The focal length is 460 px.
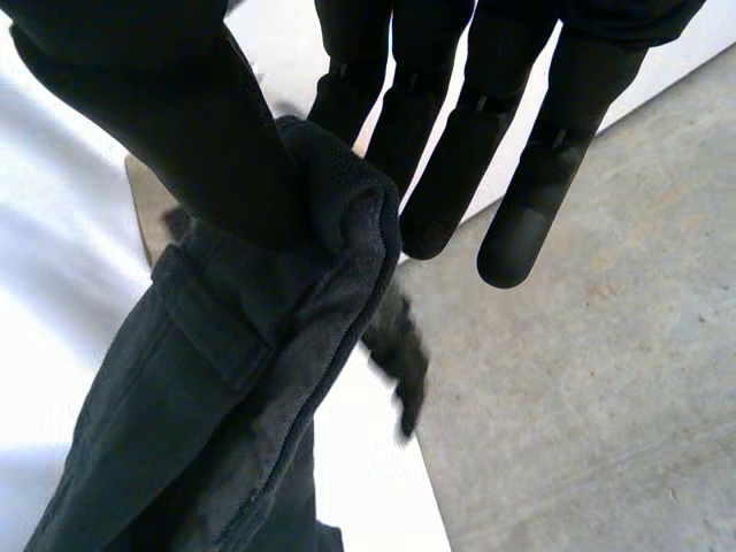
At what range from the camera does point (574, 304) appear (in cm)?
78.1

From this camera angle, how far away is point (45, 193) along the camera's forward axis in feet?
1.415

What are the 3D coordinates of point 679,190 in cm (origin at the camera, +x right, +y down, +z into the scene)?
(53.7, -14.0, 76.5)

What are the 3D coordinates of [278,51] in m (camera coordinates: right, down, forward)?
(-0.138, -0.358, 0.730)

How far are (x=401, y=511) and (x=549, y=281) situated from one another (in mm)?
471

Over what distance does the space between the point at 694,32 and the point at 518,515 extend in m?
0.873

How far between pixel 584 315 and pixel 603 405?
152mm

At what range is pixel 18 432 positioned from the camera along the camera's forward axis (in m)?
0.298

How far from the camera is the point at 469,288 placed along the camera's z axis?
0.927 m

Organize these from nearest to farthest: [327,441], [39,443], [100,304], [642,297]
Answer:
[39,443] → [100,304] → [327,441] → [642,297]

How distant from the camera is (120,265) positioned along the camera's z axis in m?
0.451

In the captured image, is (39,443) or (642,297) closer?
(39,443)

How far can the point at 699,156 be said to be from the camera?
770 millimetres

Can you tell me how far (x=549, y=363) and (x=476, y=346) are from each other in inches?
5.41

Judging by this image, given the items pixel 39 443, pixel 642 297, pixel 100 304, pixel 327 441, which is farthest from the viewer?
pixel 642 297

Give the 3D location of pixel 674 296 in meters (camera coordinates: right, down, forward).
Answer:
(0.479, 0.037, 0.693)

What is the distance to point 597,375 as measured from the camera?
2.305 ft

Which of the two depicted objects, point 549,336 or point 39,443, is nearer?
point 39,443

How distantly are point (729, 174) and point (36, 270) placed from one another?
0.951 meters

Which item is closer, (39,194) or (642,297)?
(39,194)

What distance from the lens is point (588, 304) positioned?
2.513 ft

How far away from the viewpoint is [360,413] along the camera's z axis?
0.692m

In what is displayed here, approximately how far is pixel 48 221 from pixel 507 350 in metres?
0.702
